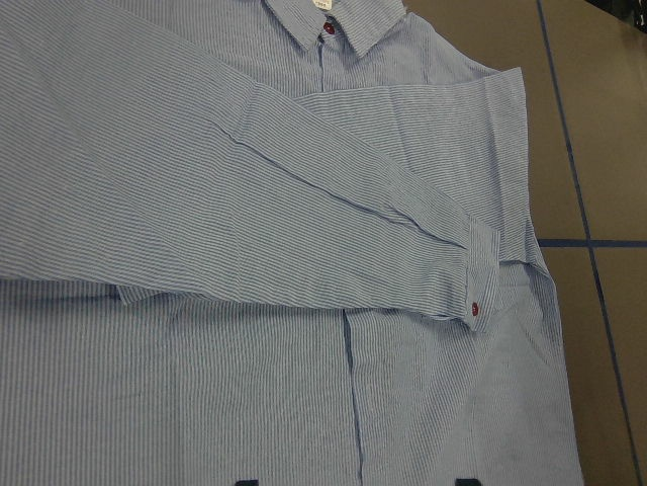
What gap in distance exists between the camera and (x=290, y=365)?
34.3 centimetres

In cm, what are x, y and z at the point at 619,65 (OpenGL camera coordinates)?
(48.8, 29.8, -77.3)

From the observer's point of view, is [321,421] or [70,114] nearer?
[70,114]

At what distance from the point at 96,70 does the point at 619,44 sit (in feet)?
2.763

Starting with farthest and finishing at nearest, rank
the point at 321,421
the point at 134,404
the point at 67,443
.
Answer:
the point at 321,421, the point at 134,404, the point at 67,443

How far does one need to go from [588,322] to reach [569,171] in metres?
0.196

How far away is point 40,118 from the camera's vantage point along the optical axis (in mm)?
288

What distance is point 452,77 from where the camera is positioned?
1.703 ft

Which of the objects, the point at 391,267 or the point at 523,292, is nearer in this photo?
the point at 391,267

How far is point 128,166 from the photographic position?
1.013ft

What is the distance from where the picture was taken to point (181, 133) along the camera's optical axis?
0.334m

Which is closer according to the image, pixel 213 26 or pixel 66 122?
pixel 66 122

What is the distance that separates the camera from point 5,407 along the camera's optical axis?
0.248 m

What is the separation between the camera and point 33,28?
11.66 inches

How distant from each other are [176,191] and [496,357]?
33.7 cm

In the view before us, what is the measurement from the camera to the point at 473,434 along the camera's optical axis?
1.386ft

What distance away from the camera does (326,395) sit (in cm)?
35.2

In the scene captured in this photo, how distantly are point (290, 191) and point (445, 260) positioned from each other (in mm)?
166

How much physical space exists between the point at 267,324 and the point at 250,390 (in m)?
0.047

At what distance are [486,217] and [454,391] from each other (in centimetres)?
18.5

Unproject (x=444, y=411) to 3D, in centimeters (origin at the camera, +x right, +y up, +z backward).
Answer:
(10.4, -14.3, -40.6)

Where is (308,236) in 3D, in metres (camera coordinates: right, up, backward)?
(-0.012, 0.007, -0.371)

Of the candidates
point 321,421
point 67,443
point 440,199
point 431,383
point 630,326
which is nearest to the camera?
point 67,443
